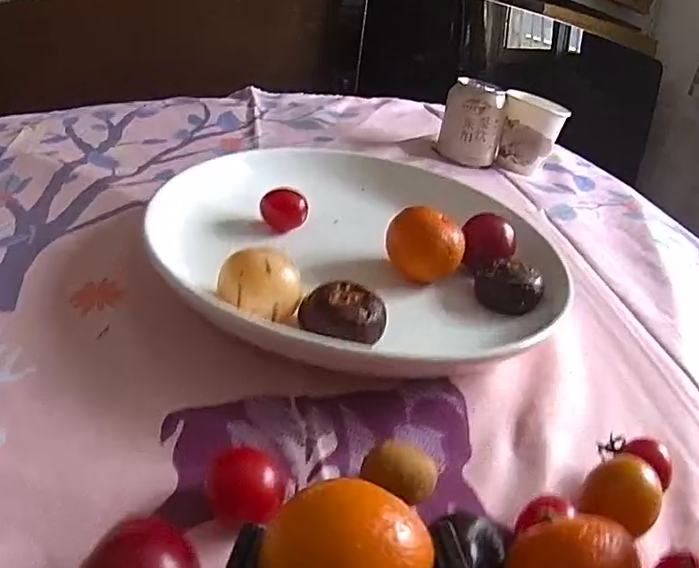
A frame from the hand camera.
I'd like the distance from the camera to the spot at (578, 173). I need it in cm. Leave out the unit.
61.4
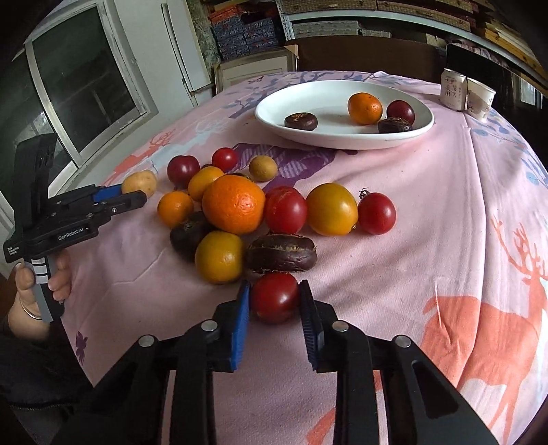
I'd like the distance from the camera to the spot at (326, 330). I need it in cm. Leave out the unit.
7.8
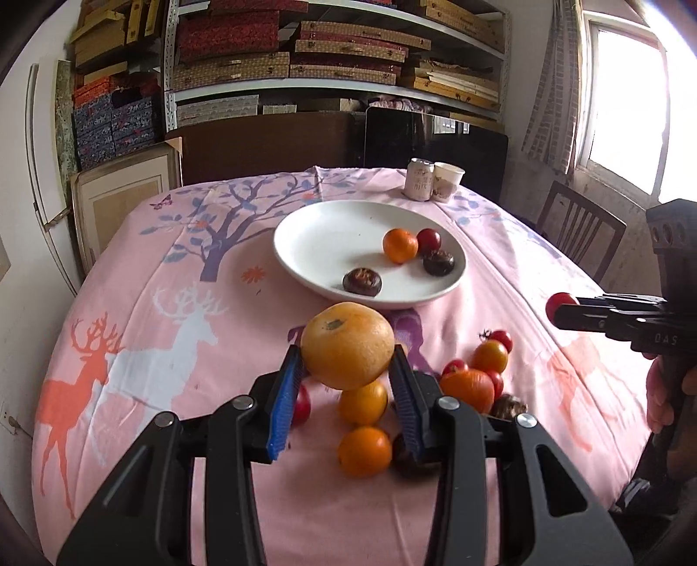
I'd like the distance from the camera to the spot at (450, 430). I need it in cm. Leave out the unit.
6.6
